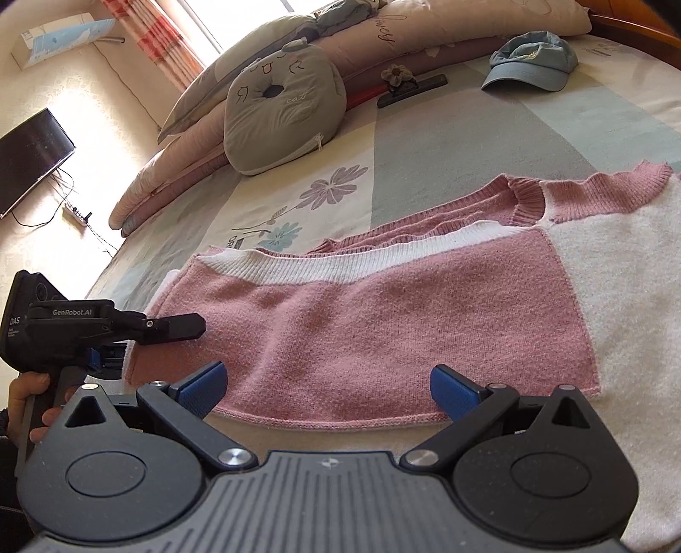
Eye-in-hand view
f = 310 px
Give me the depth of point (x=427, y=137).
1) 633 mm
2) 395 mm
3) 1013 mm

2)

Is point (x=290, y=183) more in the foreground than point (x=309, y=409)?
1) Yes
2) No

2)

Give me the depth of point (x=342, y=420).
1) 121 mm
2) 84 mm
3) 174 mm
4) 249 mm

3)

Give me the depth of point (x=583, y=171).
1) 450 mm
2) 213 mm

2)

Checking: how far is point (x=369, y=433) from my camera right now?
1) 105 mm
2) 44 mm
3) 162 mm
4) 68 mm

3)

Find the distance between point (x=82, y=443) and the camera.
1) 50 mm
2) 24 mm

1)

